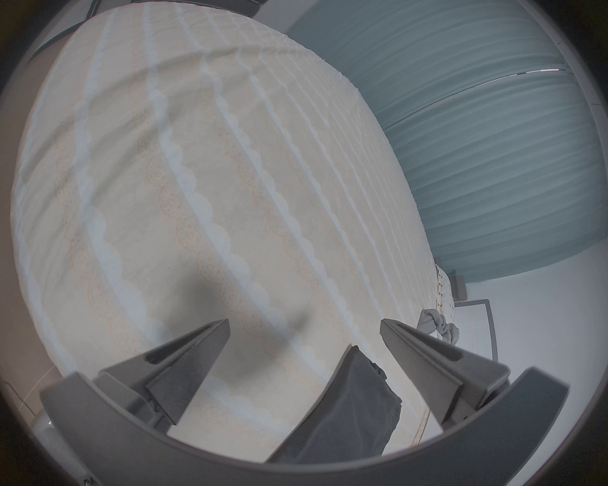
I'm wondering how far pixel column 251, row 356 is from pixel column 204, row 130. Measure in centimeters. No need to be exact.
I'd say 21 centimeters.

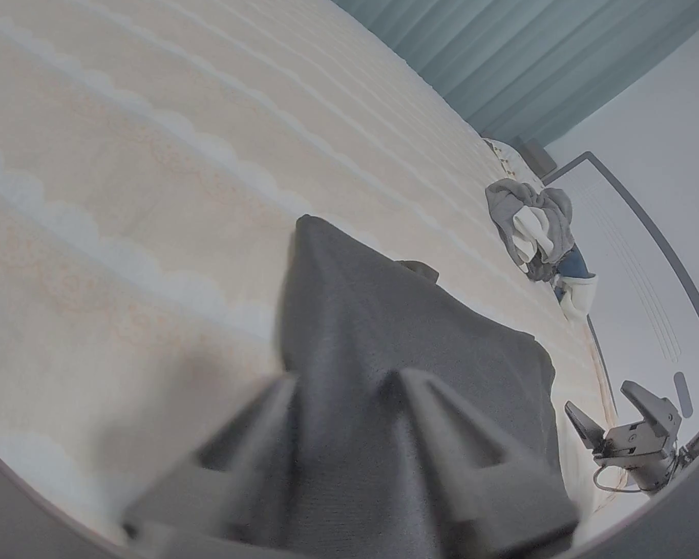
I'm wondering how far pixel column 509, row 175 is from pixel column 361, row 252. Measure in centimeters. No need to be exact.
I'd say 116 centimeters.

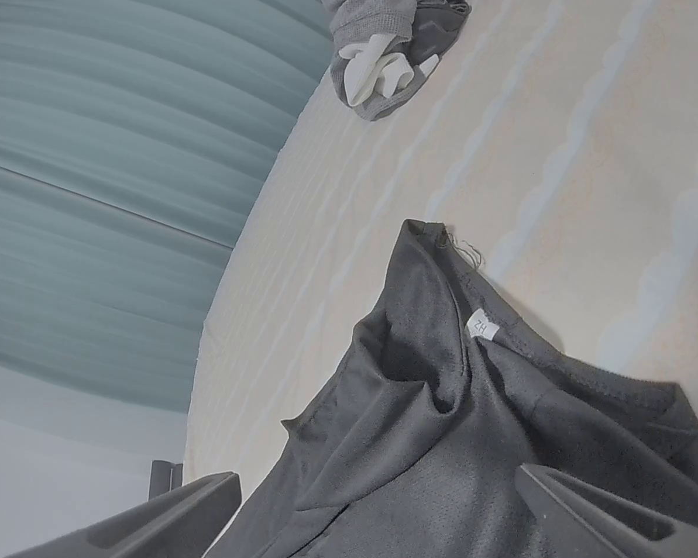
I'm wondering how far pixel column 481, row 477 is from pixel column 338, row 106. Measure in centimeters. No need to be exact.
I'd say 68 centimeters.

